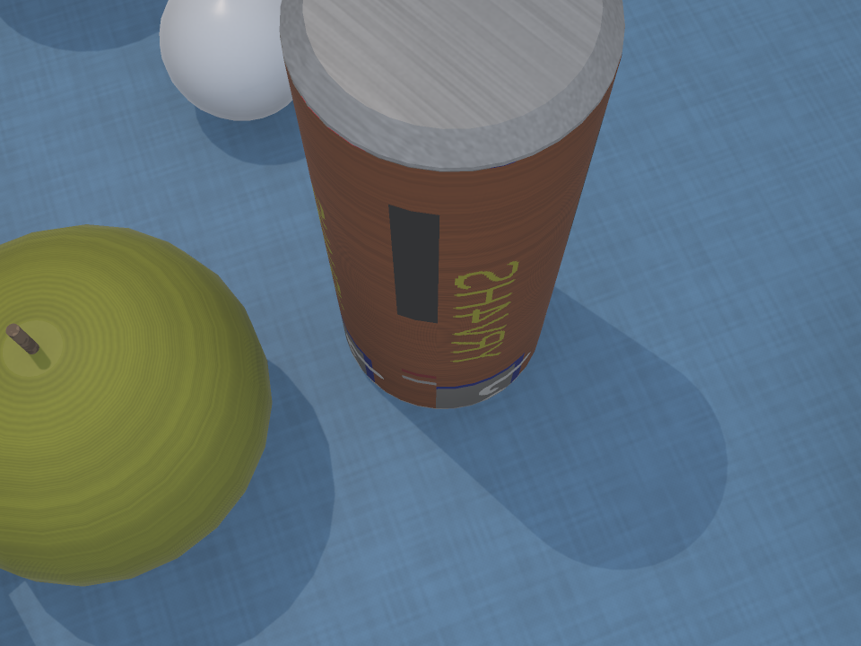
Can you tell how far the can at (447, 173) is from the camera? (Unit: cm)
14.9 centimetres

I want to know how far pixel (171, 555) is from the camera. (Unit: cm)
22.0 centimetres

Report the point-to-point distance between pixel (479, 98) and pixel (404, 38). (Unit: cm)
1.5 centimetres

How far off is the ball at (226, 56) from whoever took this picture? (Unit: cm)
26.5 centimetres

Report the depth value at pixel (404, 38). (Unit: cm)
15.1 centimetres

